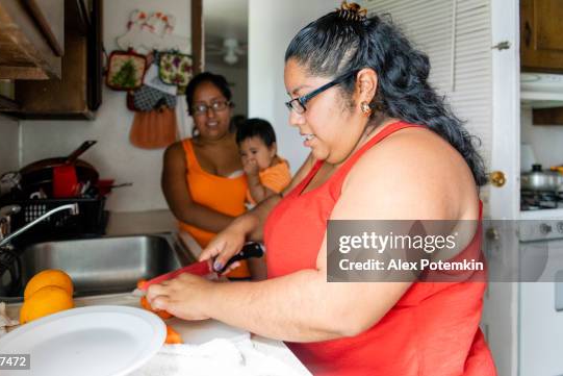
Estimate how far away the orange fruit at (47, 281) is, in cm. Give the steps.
Edges: (24, 290), (73, 285)
Actual size ≈ 10.5 cm
Size in the image = √((73 − 24)² + (290 − 285)²) = 49 px
Focal length ≈ 440 px
Distance from the camera = focal length × actual size ÷ size in the image = 440 × 10.5 ÷ 49 = 94.3 cm
